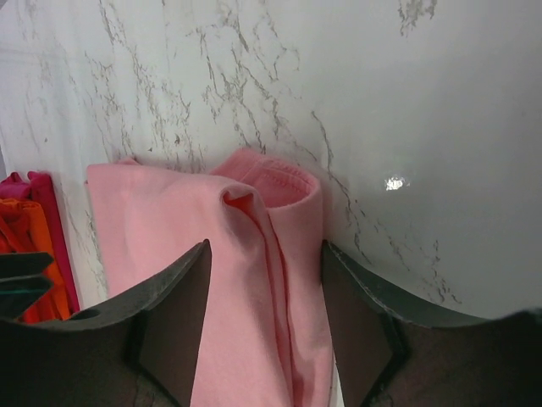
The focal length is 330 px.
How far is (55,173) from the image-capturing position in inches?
16.11

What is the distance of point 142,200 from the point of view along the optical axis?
0.690 feet

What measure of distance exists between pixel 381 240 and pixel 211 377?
0.135 meters

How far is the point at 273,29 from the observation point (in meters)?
0.151

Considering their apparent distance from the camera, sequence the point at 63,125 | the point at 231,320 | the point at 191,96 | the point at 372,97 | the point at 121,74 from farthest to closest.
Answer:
1. the point at 63,125
2. the point at 121,74
3. the point at 191,96
4. the point at 231,320
5. the point at 372,97

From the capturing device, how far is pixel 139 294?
0.089 metres

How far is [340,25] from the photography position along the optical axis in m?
0.129

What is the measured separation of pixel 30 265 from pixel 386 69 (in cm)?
33.9

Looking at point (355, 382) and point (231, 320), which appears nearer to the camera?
point (355, 382)

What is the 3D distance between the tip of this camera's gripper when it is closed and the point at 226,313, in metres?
0.041

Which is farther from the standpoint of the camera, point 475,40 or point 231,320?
point 231,320

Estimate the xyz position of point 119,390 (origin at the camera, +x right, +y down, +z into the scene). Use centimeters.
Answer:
(-2.9, 3.7, 6.4)

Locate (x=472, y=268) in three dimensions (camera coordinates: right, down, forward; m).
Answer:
(0.070, 0.022, 0.113)

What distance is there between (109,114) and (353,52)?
0.740 ft

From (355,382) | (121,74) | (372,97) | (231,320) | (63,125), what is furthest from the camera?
(63,125)

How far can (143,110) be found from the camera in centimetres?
24.0

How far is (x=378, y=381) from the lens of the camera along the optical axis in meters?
0.073

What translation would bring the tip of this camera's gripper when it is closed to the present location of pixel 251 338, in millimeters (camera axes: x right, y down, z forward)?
(-6, 42, 4)

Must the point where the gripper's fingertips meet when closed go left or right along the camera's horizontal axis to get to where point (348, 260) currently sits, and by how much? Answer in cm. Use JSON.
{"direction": "right", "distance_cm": 3.0}

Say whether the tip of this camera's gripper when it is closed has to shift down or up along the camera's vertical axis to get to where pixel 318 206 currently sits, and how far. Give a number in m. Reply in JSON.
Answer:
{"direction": "up", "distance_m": 0.020}

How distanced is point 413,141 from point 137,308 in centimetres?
10.4

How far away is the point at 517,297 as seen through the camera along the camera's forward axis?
10.6cm

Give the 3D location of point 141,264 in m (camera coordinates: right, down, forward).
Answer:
(-0.092, 0.044, 0.239)

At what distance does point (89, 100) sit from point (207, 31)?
0.583 ft

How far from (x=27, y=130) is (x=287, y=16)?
46.8cm

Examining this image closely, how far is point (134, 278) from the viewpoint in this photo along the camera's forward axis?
257mm
